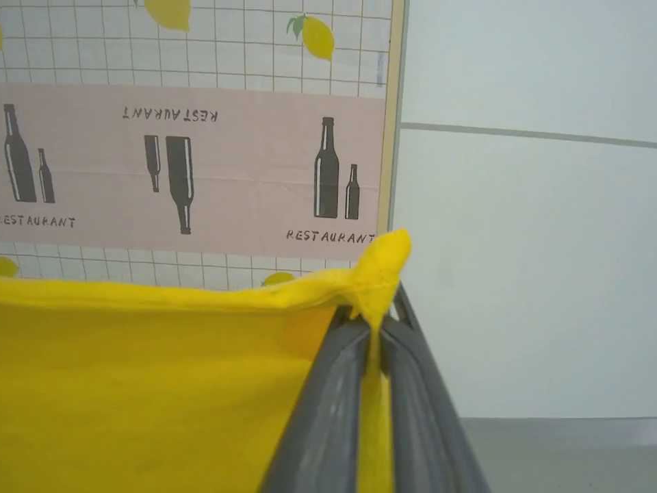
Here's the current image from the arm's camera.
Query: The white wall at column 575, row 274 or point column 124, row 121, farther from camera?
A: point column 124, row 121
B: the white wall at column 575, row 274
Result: B: the white wall at column 575, row 274
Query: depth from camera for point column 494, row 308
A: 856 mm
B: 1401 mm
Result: A: 856 mm
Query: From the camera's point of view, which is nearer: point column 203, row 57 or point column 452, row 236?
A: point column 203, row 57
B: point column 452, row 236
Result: A: point column 203, row 57
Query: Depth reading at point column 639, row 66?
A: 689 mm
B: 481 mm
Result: A: 689 mm
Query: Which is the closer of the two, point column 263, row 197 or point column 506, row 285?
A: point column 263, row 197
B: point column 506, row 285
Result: A: point column 263, row 197
